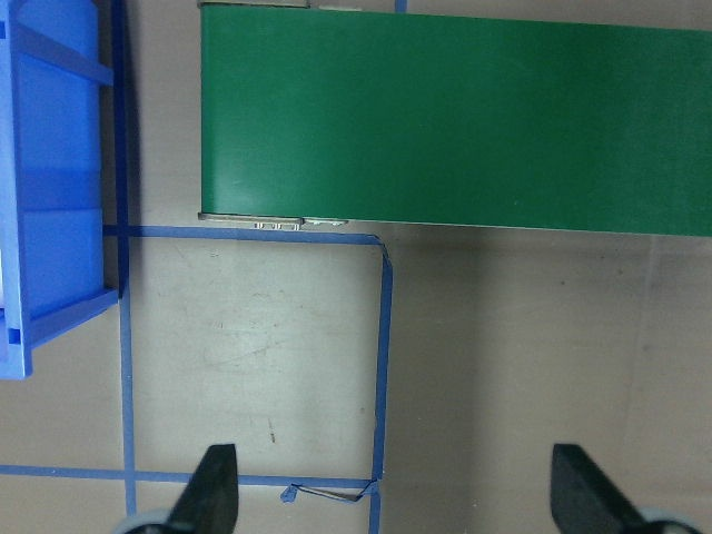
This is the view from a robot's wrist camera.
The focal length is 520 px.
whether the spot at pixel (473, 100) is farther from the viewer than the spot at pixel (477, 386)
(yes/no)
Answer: no
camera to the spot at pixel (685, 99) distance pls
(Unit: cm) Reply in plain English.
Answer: The spot at pixel (685, 99) has a depth from the camera of 38.2 centimeters.
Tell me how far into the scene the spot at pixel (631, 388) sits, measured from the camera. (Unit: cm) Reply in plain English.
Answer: The range from the camera to the spot at pixel (631, 388) is 48.9 centimeters.
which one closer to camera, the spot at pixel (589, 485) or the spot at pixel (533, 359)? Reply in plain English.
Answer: Depth-wise, of the spot at pixel (589, 485) and the spot at pixel (533, 359), the nearer is the spot at pixel (589, 485).
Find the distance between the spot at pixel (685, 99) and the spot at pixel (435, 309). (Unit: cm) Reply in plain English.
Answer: The 3D distance between the spot at pixel (685, 99) and the spot at pixel (435, 309) comes to 25.6 centimeters.
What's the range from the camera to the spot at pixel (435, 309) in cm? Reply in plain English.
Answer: The distance between the lens and the spot at pixel (435, 309) is 47.7 centimeters.
